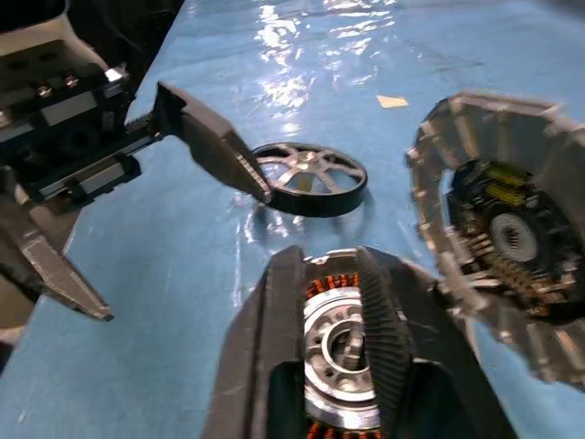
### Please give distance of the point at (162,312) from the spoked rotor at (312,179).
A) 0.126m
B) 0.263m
A

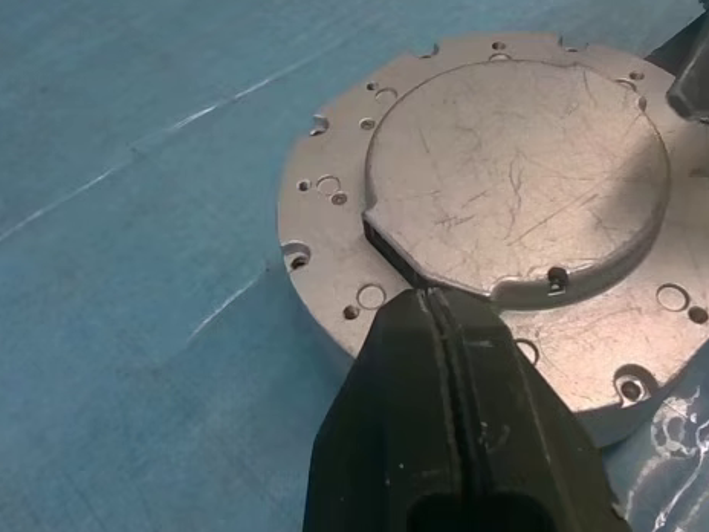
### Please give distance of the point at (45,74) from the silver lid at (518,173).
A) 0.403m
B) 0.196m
B

